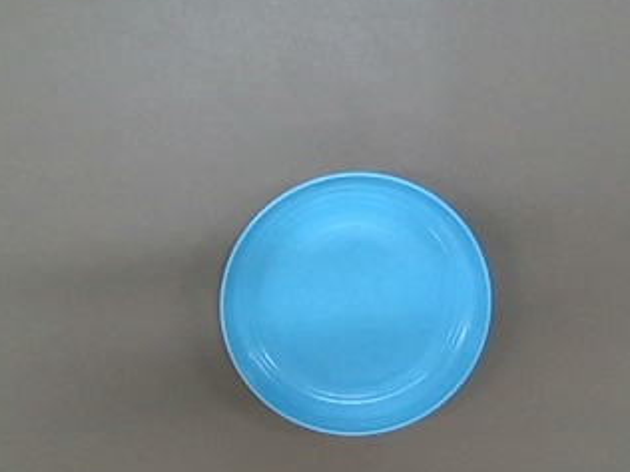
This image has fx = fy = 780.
How far is the blue plate from me, looking through this camera (cm)? Reply in plain English.
Answer:
Close to 57.8 centimetres.
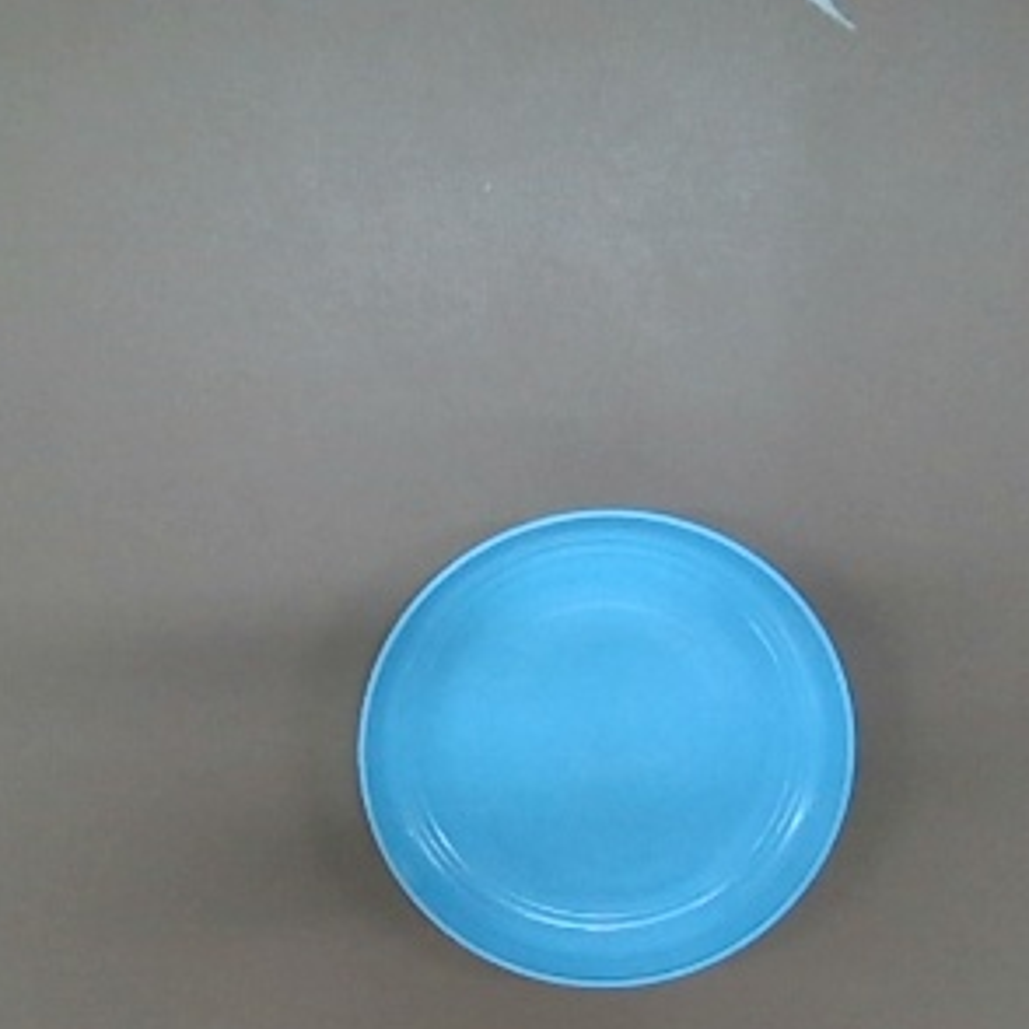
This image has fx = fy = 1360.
How far is the blue plate from me, looking through this camera (cm)? Reply in plain English.
Answer:
Close to 55.5 centimetres.
